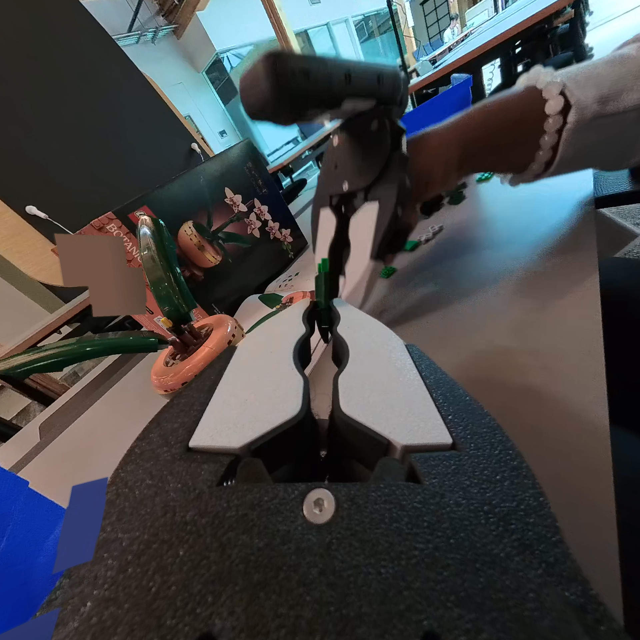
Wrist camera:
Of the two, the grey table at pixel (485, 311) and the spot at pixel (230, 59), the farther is the spot at pixel (230, 59).
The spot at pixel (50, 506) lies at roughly 21 cm from the camera.
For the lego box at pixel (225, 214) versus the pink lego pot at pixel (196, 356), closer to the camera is the pink lego pot.
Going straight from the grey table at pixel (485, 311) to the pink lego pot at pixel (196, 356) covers 21 cm.
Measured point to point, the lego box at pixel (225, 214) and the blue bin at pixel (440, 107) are 32 cm apart.
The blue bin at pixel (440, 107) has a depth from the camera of 36 cm.
